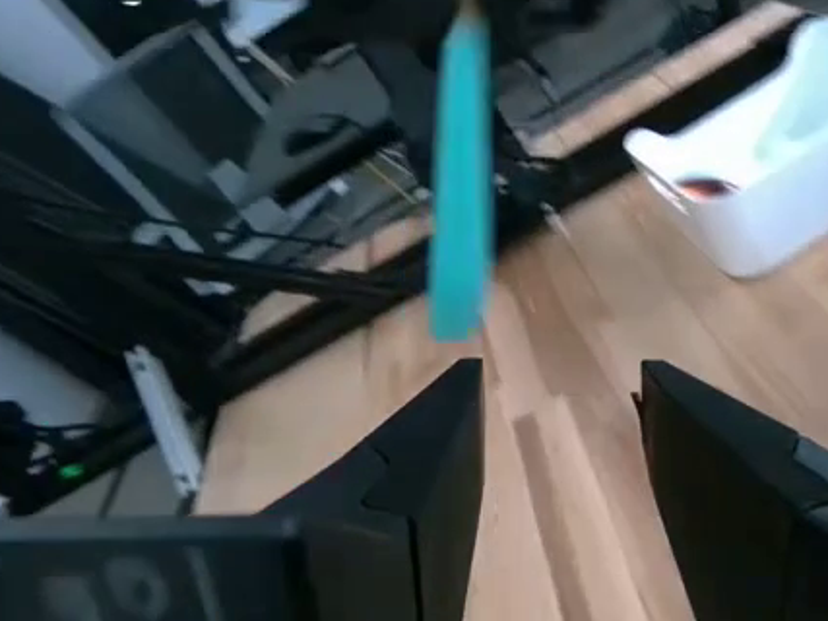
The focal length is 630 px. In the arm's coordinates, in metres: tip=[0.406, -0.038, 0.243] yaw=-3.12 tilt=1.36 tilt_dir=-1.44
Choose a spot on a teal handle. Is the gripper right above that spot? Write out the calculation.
Teal handle: at (460, 177)
Where the gripper would land: below the picture
Error right in the picture ≈ -0.026 m
Error up in the picture ≈ 0.097 m
Picture right, in the arm's axes = (cos(yaw), sin(yaw)) = (cos(-3.12), sin(-3.12)) = (-1.000, -0.022)
Picture up, in the arm's axes = (-sin(yaw), cos(yaw)) = (0.022, -1.000)
Move = error right · picture right + error up · picture up = -0.026 · (-1.000, -0.022) + 0.097 · (0.022, -1.000) = (0.028, -0.096) m
Goal = tip + move = (0.406, -0.038) + (0.028, -0.096) = (0.434, -0.134) m
Distance to move = √(0.028² + (-0.096)²) = 0.100 m
Lined up (within 0.02 m)? 0.100 ≥ 0.02, so no
